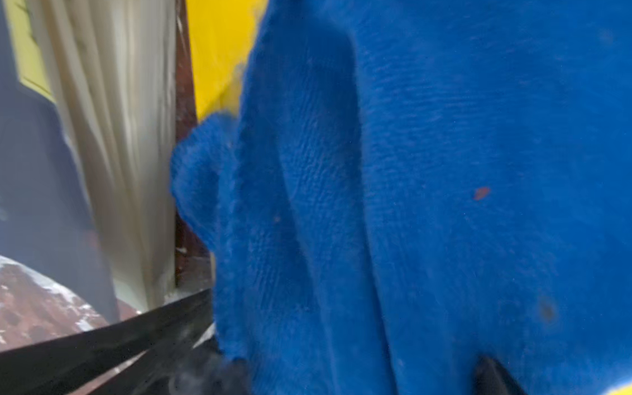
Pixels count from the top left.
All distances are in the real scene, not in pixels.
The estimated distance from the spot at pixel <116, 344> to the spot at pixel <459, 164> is 11.3 centimeters.
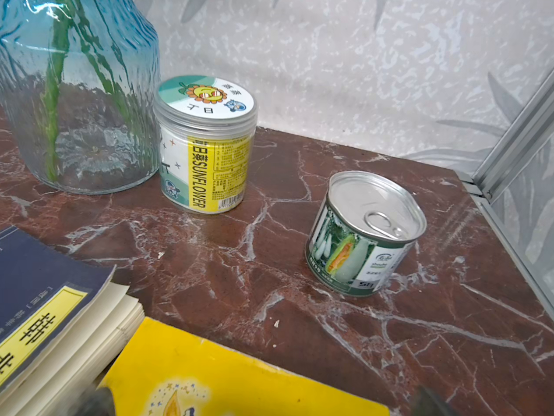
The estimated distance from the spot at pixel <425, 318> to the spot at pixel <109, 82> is 30.1 centimeters.
